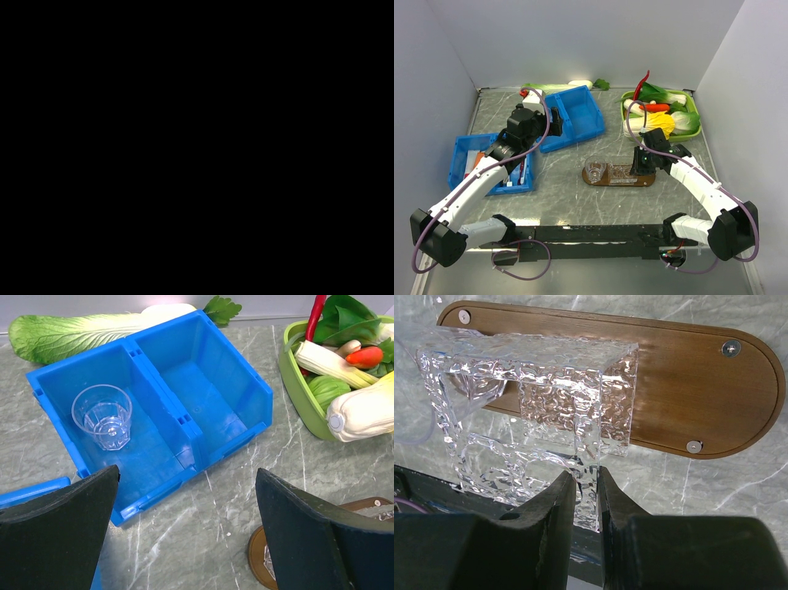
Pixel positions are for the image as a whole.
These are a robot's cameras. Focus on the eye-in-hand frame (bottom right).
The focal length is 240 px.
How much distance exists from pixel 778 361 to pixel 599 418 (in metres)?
0.136

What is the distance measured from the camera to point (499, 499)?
16.0 cm

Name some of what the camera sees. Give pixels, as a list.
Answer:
- clear textured square cup (530, 387)

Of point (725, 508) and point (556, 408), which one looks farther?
point (725, 508)

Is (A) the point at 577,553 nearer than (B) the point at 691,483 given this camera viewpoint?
No

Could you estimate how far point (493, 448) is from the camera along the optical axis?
136 mm

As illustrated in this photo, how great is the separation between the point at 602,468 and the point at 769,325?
0.525 feet

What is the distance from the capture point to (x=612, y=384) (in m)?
0.176

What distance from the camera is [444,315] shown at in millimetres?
222

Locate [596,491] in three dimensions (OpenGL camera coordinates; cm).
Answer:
(0.0, -2.7, -12.7)

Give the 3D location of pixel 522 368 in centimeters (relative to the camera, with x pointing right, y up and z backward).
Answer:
(-3.2, 3.1, -10.4)

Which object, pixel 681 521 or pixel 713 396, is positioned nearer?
pixel 681 521

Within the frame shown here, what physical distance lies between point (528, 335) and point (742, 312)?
166 mm

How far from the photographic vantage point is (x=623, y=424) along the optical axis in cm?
18.9

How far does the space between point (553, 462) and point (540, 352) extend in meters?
0.058

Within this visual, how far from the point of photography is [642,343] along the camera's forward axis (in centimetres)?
17.8

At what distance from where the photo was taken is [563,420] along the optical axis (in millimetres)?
200

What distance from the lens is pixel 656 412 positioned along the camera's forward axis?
19.8cm
